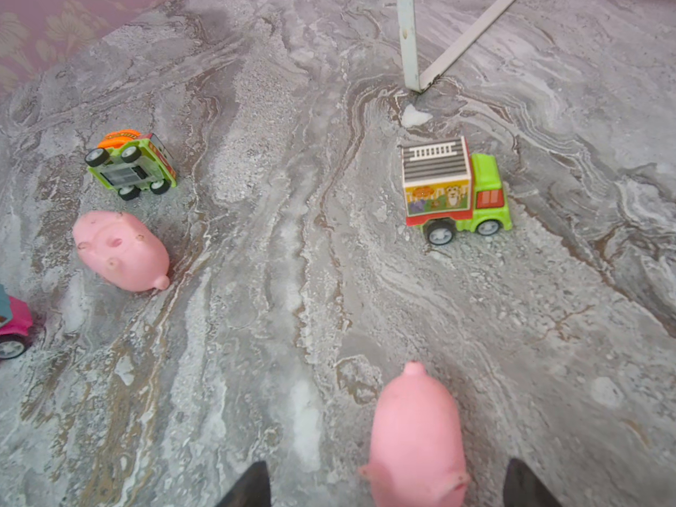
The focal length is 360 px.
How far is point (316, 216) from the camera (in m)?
0.20
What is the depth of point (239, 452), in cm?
14.4
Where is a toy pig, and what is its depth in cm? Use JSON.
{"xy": [415, 471], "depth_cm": 10.4}
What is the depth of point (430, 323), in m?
0.16
